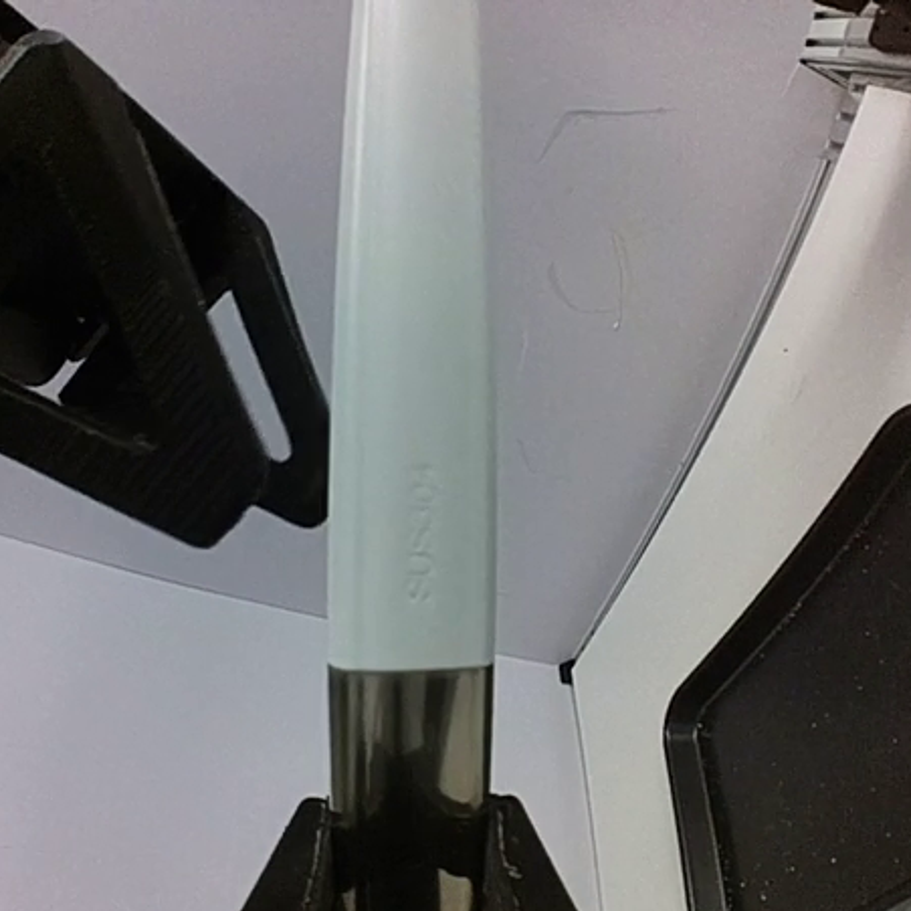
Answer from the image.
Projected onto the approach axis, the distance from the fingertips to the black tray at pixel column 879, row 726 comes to 0.162 metres.
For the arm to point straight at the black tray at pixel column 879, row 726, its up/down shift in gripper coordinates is 0.177 metres down.
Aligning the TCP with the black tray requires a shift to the right.
